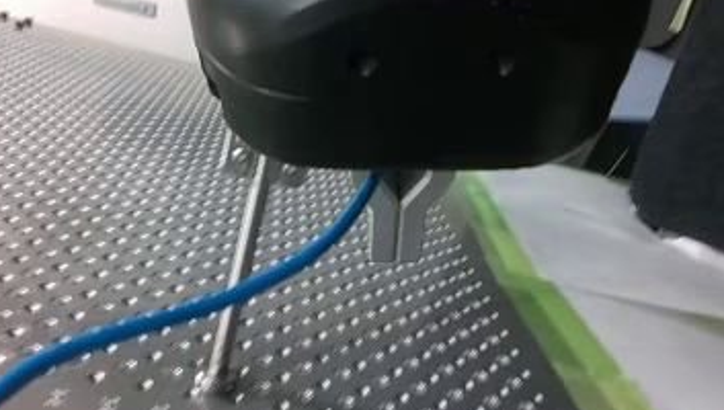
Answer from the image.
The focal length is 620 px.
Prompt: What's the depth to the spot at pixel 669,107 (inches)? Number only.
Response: 31.3

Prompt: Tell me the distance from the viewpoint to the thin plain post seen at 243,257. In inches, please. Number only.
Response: 9.9

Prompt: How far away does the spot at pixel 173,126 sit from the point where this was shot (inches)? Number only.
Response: 23.1

